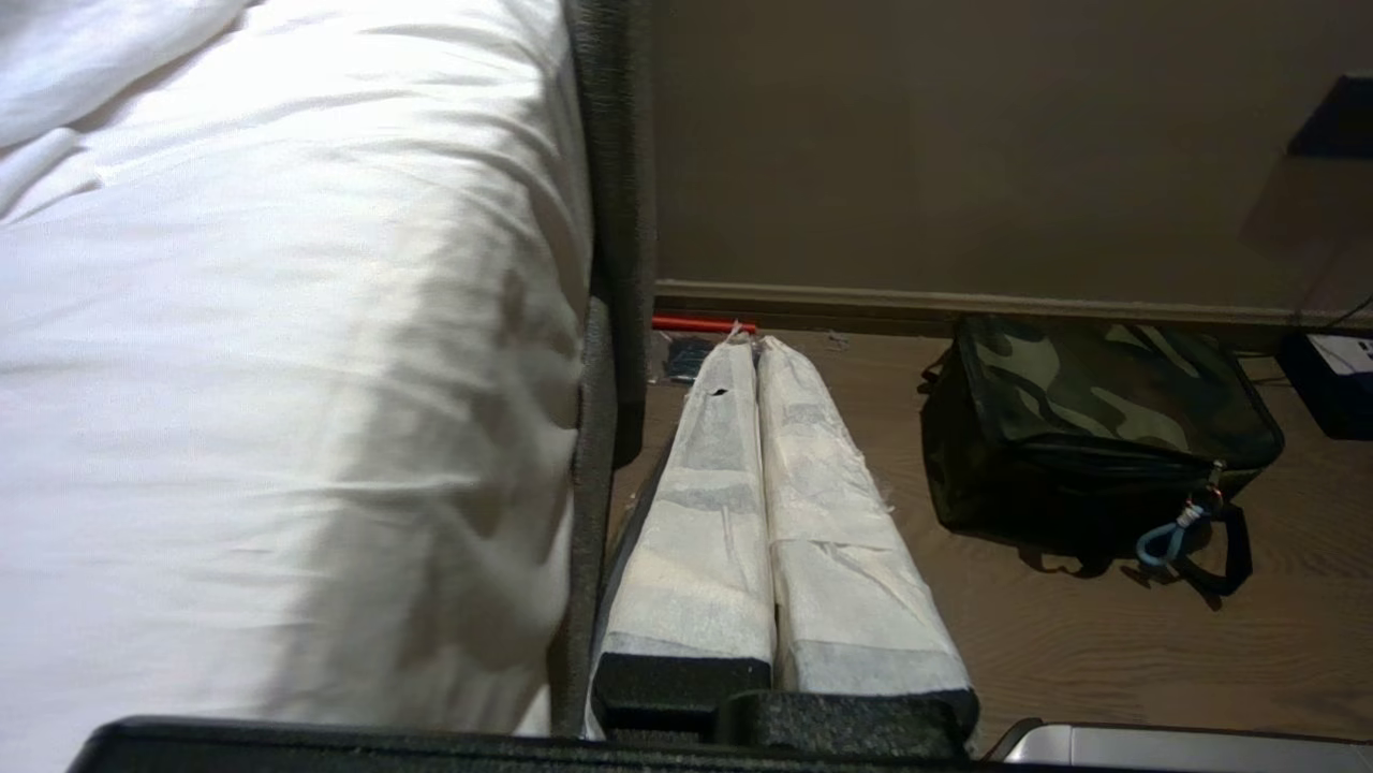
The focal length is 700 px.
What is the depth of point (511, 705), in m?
0.350
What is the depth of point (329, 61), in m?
0.346
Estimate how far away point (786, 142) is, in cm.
81.8
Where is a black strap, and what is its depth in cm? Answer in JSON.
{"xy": [1213, 583], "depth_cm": 78.8}
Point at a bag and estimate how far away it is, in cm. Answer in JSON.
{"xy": [1098, 431], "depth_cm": 71.3}
